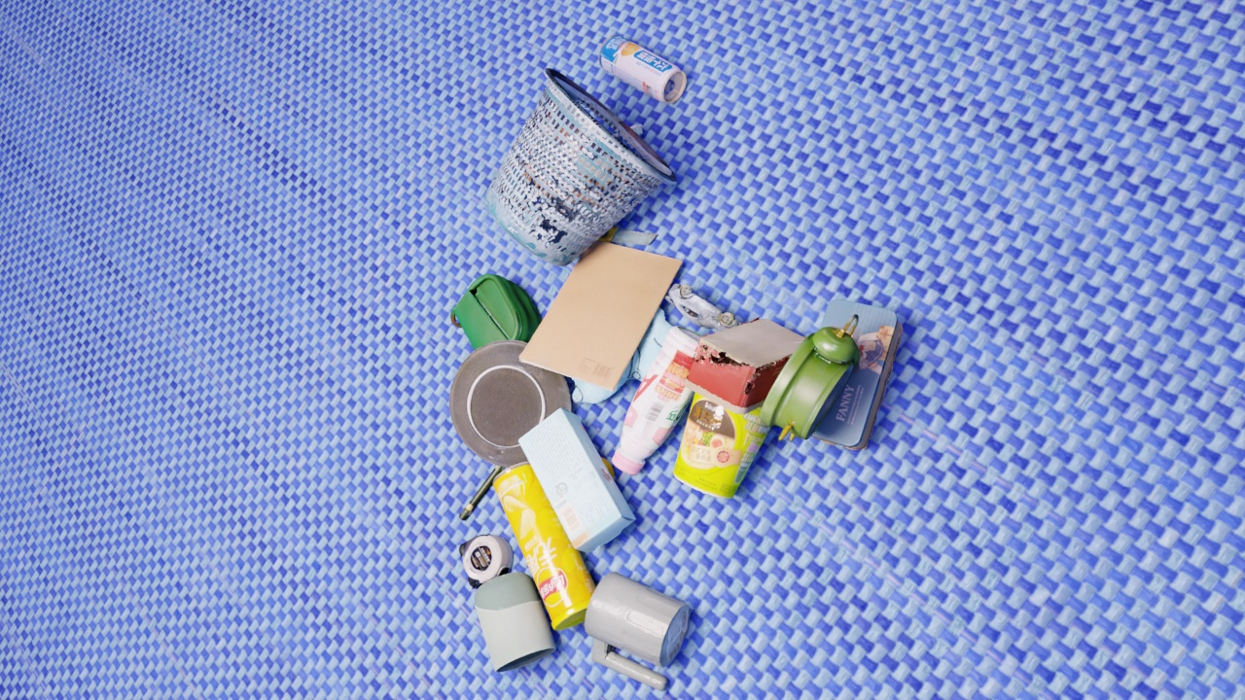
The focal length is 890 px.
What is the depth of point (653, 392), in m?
1.108
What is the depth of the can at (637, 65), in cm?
129.8
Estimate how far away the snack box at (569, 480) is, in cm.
114.5
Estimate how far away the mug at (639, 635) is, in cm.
108.6
